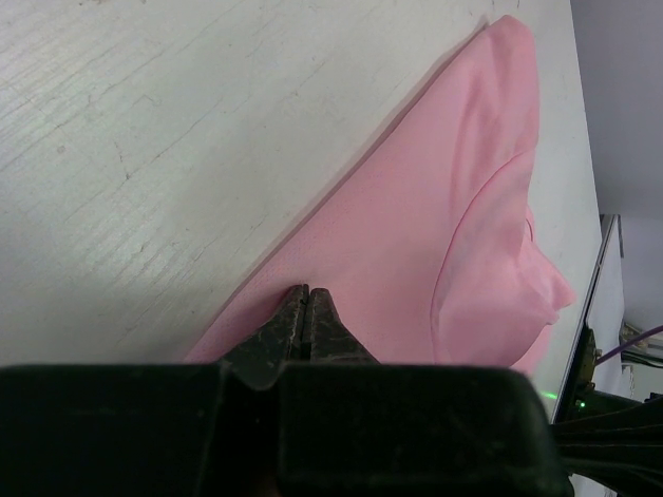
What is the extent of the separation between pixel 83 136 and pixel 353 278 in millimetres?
107

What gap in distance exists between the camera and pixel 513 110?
25.4cm

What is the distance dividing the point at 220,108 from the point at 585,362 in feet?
1.732

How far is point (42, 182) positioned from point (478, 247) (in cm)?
22.1

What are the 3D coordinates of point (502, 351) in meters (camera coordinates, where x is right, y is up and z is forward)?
(0.110, -0.067, 0.268)

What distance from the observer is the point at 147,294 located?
110mm

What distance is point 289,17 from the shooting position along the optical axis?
138 mm

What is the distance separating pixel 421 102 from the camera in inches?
7.76

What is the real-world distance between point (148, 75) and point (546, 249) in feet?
1.149

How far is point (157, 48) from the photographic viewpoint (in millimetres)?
107

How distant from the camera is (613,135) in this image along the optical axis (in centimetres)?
50.6

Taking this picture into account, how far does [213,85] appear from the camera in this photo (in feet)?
0.393

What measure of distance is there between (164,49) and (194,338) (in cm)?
8.0

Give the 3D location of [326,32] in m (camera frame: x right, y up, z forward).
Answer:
(-0.002, 0.079, 0.151)

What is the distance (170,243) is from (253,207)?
0.030 meters

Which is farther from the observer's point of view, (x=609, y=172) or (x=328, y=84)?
(x=609, y=172)

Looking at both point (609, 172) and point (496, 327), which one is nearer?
point (496, 327)

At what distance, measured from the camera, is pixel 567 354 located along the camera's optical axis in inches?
17.85

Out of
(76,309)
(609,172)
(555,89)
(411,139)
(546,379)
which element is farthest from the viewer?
(609,172)

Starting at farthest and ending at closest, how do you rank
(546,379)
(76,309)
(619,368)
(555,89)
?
(619,368) > (546,379) > (555,89) > (76,309)

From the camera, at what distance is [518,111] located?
0.260 m

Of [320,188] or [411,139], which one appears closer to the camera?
[320,188]

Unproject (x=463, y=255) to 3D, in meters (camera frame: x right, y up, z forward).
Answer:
(0.075, -0.004, 0.237)
